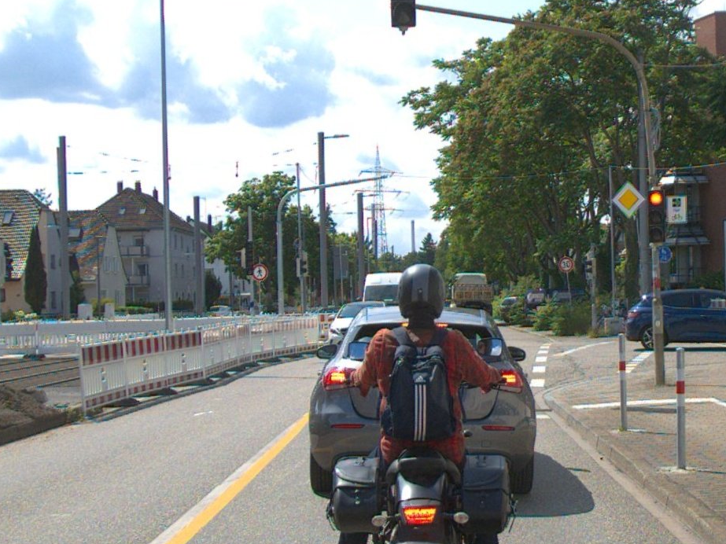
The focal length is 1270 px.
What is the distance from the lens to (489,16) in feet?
66.1

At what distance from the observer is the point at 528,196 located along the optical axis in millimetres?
74533

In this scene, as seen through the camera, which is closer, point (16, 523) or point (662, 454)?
point (16, 523)

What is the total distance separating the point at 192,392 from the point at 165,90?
344 inches

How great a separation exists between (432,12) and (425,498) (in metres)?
15.4

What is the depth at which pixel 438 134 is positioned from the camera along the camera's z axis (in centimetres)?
6853

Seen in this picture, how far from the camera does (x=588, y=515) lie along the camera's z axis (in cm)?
891

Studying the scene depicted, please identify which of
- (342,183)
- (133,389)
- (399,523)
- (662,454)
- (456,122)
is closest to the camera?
(399,523)

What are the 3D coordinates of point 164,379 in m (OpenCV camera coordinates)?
(-3.53, 1.84, 23.24)

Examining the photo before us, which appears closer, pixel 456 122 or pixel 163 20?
pixel 163 20

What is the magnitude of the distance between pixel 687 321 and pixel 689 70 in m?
26.4

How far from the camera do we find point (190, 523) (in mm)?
8801

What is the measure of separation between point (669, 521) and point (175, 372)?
16192 mm

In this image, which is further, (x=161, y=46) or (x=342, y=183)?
(x=342, y=183)

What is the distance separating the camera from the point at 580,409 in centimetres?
1657

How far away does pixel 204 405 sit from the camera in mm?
20513

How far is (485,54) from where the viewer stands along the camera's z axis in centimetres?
7139

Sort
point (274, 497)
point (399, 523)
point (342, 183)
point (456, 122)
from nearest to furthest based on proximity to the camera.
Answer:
1. point (399, 523)
2. point (274, 497)
3. point (342, 183)
4. point (456, 122)

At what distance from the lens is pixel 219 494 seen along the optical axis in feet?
33.2

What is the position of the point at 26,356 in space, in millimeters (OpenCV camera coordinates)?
(-10559, 2553, 41261)

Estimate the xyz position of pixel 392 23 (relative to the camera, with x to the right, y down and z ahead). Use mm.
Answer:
(457, -3639, 19638)

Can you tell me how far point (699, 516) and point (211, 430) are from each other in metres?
8.73

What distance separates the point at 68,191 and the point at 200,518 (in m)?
51.1
